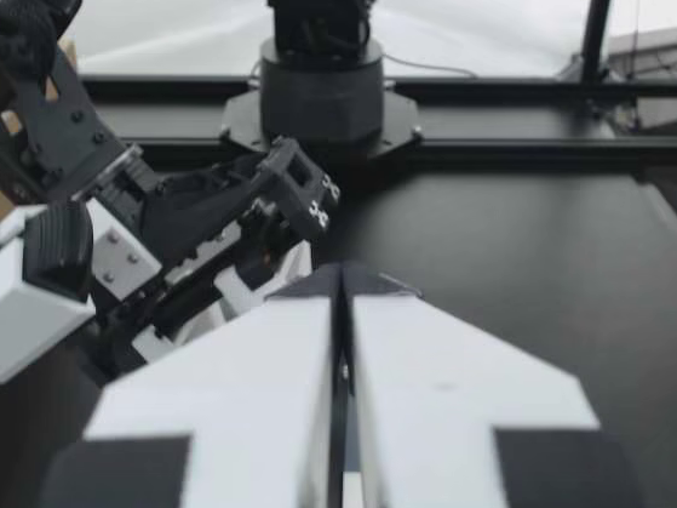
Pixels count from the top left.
The camera sees the spot at pixel (541, 108) at a depth of 871 millimeters.
Along the camera's viewing axis, the spot at pixel (459, 188) is 718 millimeters out.
Comparing the spot at pixel (495, 130) and the spot at pixel (564, 289), the more distant object is the spot at pixel (495, 130).
The estimated depth of the spot at pixel (130, 69) from the camera is 965 millimeters.
In terms of distance to the camera, between the spot at pixel (636, 393) and the spot at pixel (91, 46) the larger belongs to the spot at pixel (91, 46).
